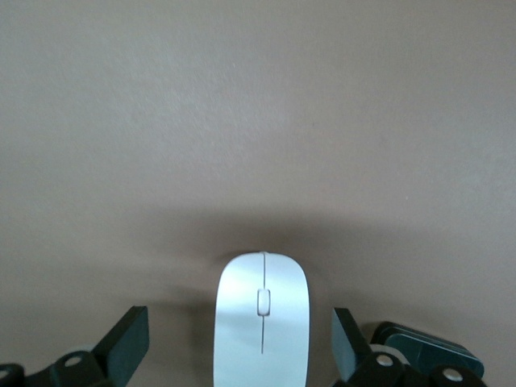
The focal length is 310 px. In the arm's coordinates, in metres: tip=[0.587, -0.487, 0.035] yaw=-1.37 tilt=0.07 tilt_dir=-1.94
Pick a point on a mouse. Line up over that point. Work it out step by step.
Mouse: at (262, 318)
Where the gripper would land: (241, 292)
Offset right in the image ≈ 0.013 m
Offset up in the image ≈ -0.016 m
Image right, in the arm's axes = (cos(yaw), sin(yaw)) = (cos(-1.37), sin(-1.37)) = (0.199, -0.980)
Image up, in the arm's axes = (-sin(yaw), cos(yaw)) = (0.980, 0.199)
Move = offset right × image right + offset up × image up = 0.013 × (0.199, -0.980) + (-0.016) × (0.980, 0.199) = (-0.013, -0.016) m
New position = tip + move = (0.587, -0.487) + (-0.013, -0.016) = (0.574, -0.503) m
Distance to move = √((-0.013)² + (-0.016)²) = 0.021 m
Lined up before moving (within 0.02 m)? 0.021 ≥ 0.02, so no
